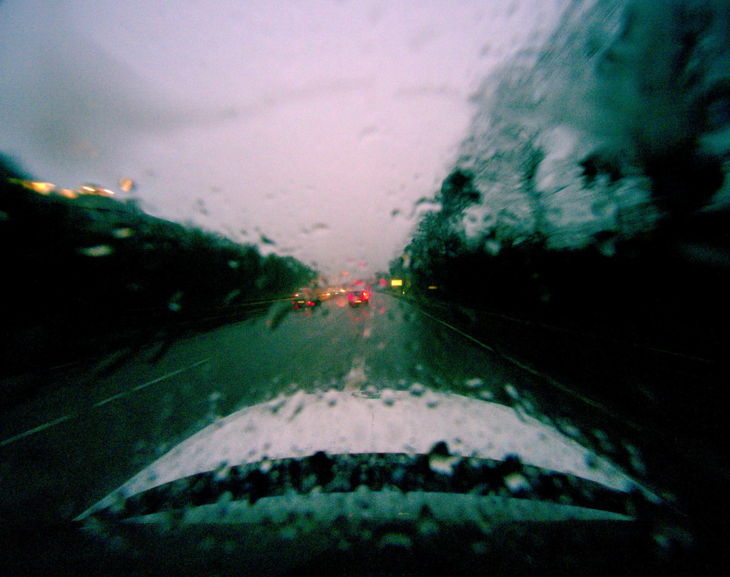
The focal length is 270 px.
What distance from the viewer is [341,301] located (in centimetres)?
2233

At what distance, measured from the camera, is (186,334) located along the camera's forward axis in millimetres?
11560

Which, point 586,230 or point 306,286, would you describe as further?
point 306,286

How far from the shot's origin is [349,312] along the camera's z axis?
22.4 metres

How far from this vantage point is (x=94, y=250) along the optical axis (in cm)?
2787

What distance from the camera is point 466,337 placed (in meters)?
8.59

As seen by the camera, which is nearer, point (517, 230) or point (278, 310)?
point (517, 230)

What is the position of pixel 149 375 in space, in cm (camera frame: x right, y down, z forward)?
(-426, 170, 529)

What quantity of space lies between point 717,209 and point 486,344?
14.2 meters

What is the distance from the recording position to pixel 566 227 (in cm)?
1292

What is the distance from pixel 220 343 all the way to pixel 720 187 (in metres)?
23.4

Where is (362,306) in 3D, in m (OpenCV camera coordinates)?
(-0.62, 1.63, 22.47)

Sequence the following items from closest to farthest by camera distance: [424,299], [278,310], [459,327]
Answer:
[459,327]
[278,310]
[424,299]

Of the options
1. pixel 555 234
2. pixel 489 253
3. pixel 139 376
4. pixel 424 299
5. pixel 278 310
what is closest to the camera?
pixel 139 376

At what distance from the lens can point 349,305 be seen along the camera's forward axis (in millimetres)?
22435

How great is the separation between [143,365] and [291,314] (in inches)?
547

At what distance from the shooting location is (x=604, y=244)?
12.3m

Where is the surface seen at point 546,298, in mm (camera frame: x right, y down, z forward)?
(10658, 669, 16528)

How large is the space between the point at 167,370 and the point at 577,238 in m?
16.5

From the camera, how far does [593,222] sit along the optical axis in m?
12.2

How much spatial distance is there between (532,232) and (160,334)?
61.3 feet

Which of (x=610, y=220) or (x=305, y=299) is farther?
(x=305, y=299)

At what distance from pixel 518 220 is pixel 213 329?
64.5 feet
